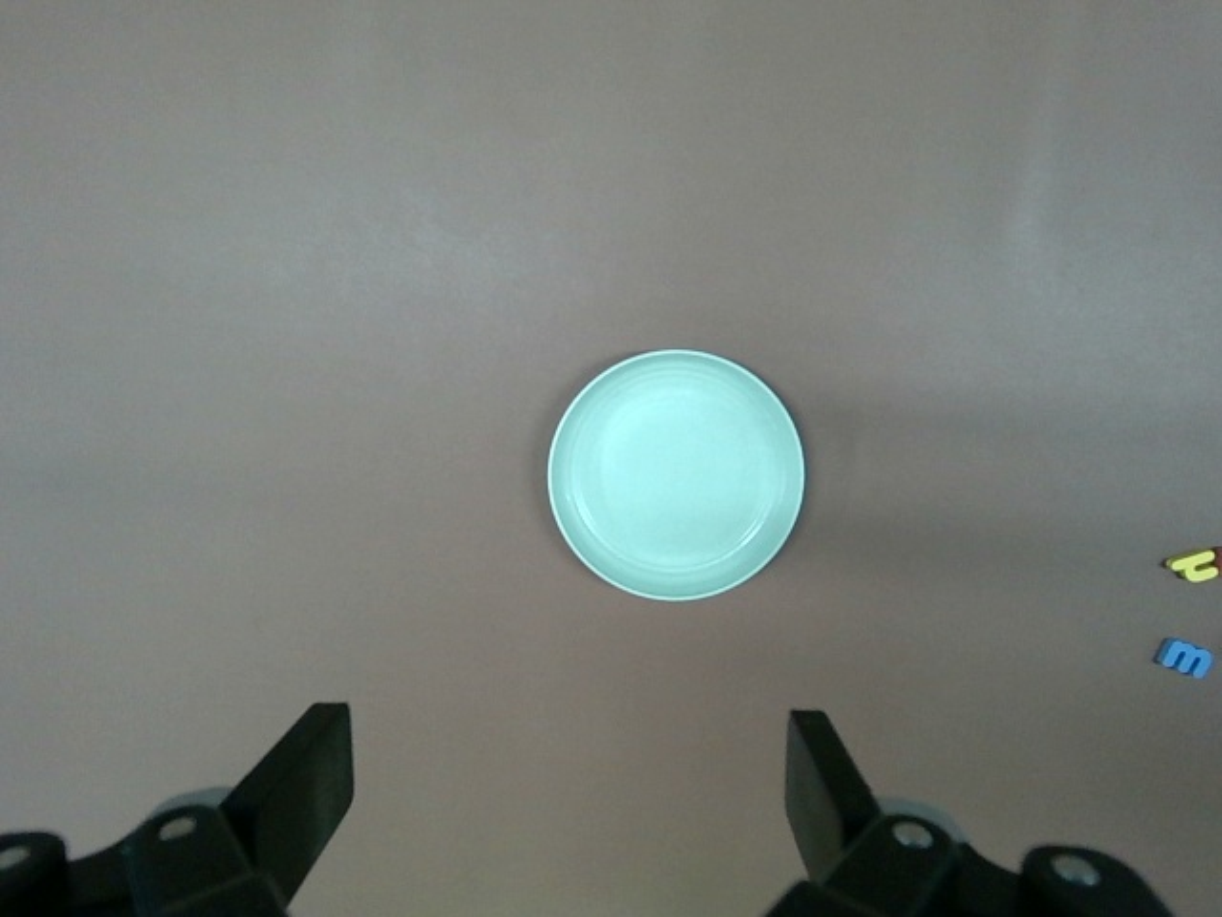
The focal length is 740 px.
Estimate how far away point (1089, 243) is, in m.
0.562
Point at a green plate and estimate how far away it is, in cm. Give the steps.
Pixel: (676, 472)
Edge pixels: (548, 474), (802, 474)
Size in pixels = 802 - 548 = 254 px
Physical size ≈ 19.8 cm
Distance = focal length · physical size / size in pixels = 740 · 19.8 / 254 = 57.7 cm
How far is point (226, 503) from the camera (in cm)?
61.9
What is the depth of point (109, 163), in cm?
57.4
